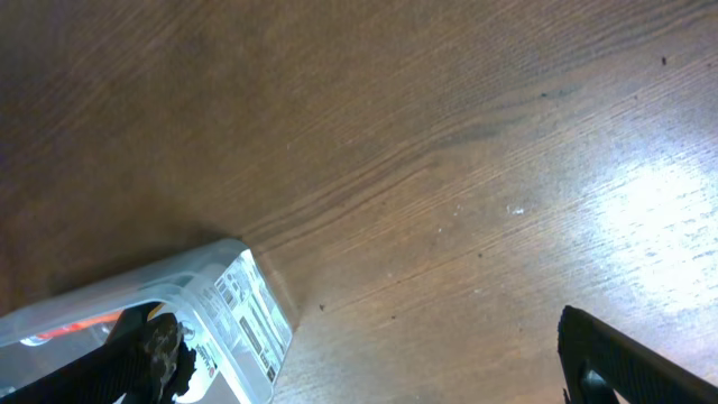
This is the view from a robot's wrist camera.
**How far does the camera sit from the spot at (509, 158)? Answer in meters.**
Roughly 0.253 m.

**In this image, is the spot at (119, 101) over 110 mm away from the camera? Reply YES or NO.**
YES

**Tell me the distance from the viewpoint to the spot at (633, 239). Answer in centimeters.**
26.0 cm from the camera.

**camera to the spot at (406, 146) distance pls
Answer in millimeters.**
Close to 260 mm.

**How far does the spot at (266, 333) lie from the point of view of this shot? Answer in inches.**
Roughly 10.6 in from the viewpoint.

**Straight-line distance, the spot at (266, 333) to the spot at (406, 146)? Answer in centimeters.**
Looks like 17.2 cm.

